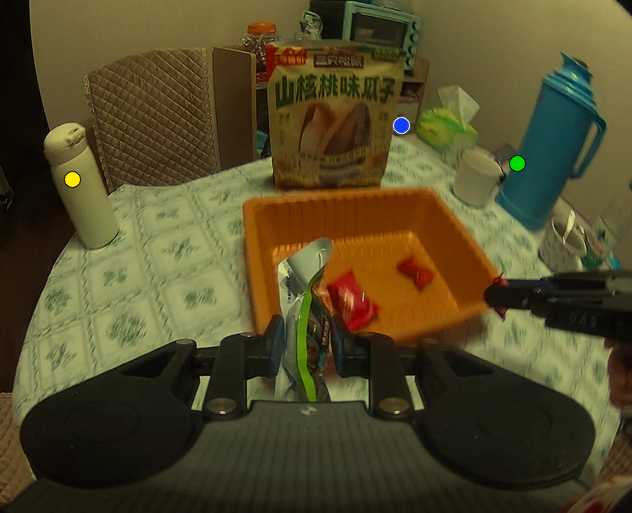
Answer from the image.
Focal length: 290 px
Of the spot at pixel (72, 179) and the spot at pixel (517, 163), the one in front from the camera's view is the spot at pixel (72, 179).
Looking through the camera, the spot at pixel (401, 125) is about one thousand three hundred four millimetres away.
